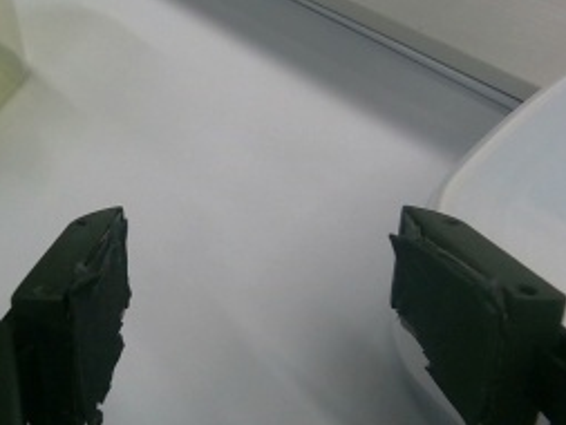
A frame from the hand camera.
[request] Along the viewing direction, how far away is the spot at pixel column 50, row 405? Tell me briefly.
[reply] 0.069 meters.
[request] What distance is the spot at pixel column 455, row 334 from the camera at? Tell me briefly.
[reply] 0.083 meters, roughly.
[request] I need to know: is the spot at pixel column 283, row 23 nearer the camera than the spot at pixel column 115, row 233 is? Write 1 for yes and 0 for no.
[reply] 0
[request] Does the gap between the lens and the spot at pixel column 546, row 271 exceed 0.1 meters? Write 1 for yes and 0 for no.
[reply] 1
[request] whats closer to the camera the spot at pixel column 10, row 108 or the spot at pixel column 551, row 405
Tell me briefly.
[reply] The spot at pixel column 551, row 405 is the nearer one.
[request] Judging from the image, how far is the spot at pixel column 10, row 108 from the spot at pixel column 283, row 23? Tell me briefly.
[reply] Approximately 0.150 meters.
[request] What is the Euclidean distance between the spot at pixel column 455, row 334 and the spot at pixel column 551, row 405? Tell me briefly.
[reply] My estimate is 0.016 meters.
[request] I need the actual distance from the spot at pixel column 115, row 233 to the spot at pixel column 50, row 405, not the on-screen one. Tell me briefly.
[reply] Just about 0.034 meters.
